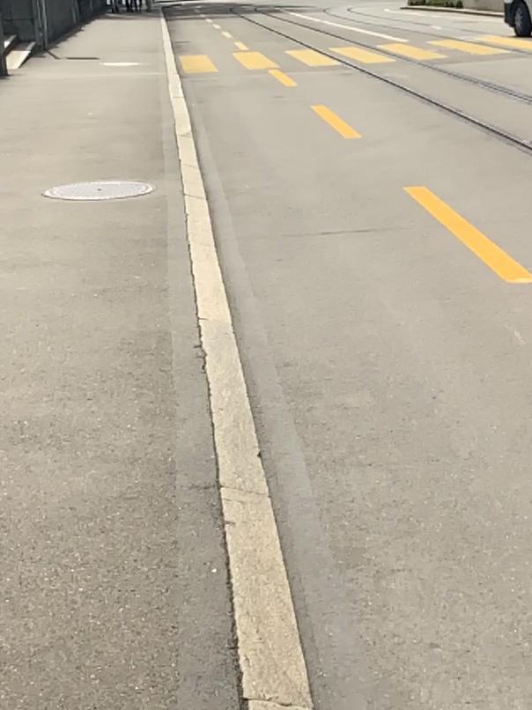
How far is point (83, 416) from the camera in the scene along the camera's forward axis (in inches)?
182

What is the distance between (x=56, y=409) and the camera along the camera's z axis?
4.69 m

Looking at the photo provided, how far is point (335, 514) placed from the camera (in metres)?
3.86

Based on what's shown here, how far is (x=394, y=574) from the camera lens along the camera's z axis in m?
3.50

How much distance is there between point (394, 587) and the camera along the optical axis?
3.43m
